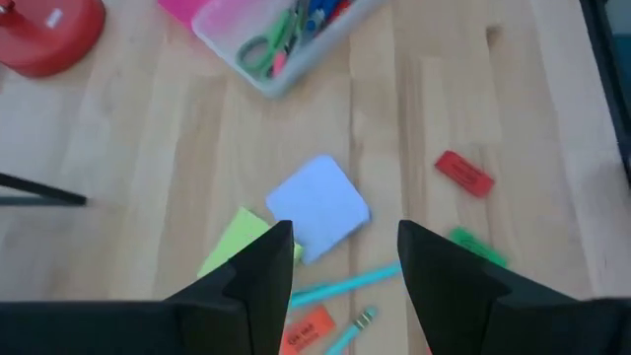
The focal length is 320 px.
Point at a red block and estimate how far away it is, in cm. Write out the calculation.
Position in the image: (455, 167)
Edge pixels: (442, 156), (488, 191)
Apparent size = √((488 - 442)² + (191 - 156)²) = 58 px
Physical size ≈ 4.8 cm
Distance = focal length · physical size / apparent size = 320 · 4.8 / 58 = 26.5 cm
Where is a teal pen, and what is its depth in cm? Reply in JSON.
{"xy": [362, 321], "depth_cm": 26.0}
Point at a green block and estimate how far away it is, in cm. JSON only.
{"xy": [460, 236], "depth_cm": 26.4}
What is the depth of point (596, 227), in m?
0.254
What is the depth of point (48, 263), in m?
0.326
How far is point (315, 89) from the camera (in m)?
0.336
